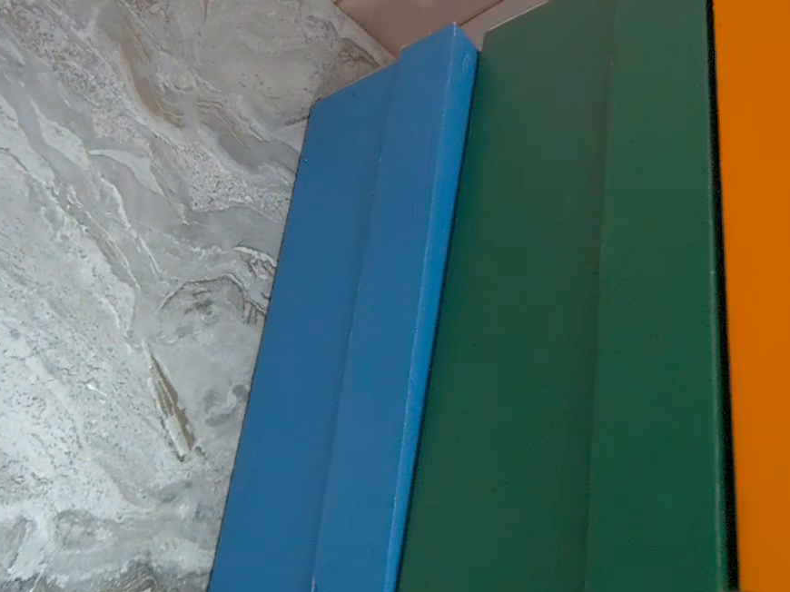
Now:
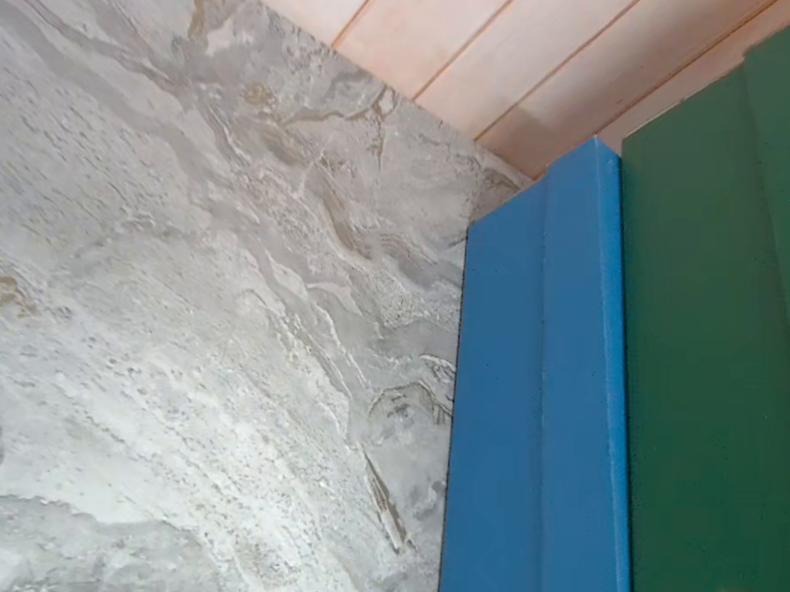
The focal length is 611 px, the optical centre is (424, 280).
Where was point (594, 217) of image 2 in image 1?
[437, 119]
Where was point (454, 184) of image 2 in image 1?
[302, 51]
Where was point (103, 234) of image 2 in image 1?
out of view
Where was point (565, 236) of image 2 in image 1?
[405, 135]
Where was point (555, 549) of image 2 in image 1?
[341, 472]
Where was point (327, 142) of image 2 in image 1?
out of view
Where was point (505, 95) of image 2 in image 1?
out of view
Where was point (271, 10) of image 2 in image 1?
out of view
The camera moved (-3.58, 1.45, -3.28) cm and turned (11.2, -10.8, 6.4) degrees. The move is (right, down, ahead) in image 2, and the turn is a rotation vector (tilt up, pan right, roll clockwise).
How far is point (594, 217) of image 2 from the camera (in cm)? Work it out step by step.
In image 1: (437, 119)
Lens distortion: small, but non-square pixels can throw off triangulation
Depth by eye ≈ 34.5 cm
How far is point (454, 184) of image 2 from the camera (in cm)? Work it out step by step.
In image 1: (302, 51)
Lens distortion: small, but non-square pixels can throw off triangulation
Depth by eye ≈ 46.0 cm
